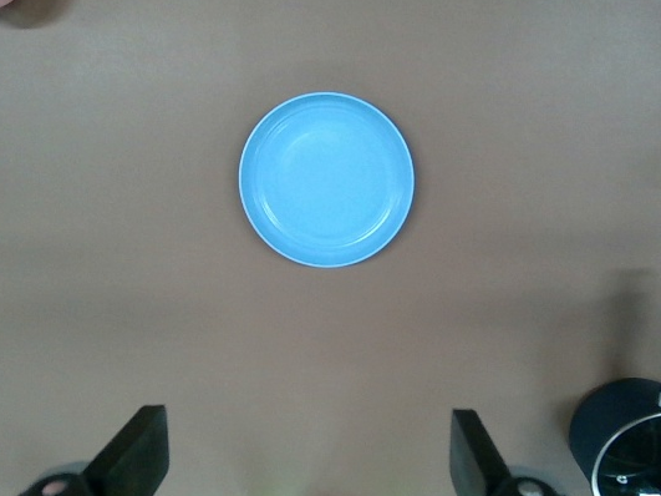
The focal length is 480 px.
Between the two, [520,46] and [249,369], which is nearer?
[520,46]

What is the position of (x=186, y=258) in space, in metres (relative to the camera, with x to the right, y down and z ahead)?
(-0.179, 0.013, 0.605)

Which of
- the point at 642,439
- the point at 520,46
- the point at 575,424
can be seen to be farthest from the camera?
the point at 575,424

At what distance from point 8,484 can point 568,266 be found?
0.831 meters

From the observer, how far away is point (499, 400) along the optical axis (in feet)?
2.064

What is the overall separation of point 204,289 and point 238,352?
0.307 feet

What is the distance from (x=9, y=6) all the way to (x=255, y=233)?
37.1 cm

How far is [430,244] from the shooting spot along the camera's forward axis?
58.1 cm

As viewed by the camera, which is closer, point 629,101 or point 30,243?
point 629,101

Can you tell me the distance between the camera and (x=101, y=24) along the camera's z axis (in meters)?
0.542

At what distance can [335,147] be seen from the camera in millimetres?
551

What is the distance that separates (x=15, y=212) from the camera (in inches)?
23.75

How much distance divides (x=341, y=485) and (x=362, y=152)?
461 mm

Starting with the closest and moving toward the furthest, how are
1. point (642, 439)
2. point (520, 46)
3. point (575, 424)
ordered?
point (520, 46) → point (642, 439) → point (575, 424)

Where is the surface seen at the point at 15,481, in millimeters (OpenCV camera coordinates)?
(-454, 337, 705)

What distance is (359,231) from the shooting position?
22.54 inches

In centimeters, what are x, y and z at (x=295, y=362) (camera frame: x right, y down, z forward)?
(-4.5, 14.9, 63.1)

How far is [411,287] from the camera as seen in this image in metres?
0.597

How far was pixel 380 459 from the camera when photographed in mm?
662

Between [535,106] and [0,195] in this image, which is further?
[0,195]

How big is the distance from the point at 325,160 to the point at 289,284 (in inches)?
6.37

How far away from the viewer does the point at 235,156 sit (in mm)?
570

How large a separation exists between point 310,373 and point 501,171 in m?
0.348
